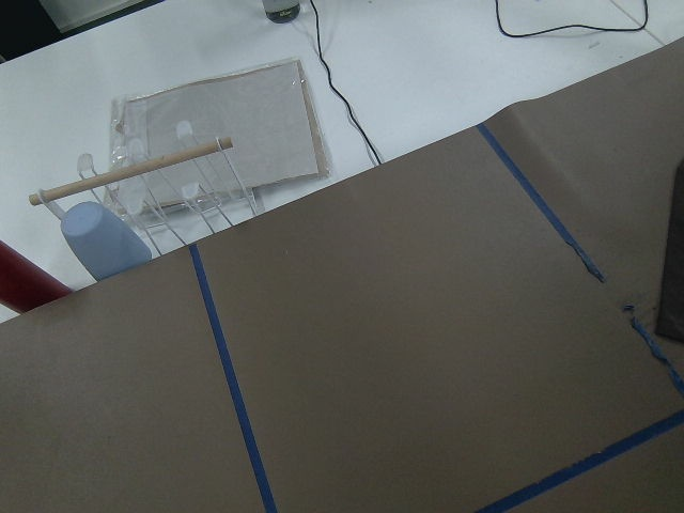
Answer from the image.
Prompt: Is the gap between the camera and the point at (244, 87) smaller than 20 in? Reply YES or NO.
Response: NO.

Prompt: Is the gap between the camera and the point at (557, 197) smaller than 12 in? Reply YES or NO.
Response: NO.

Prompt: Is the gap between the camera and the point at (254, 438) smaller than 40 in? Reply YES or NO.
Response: YES.

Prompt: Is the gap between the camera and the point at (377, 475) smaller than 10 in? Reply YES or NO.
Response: NO.

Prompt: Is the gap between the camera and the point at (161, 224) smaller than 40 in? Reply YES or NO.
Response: YES.

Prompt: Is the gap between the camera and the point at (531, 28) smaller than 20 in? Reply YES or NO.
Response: NO.

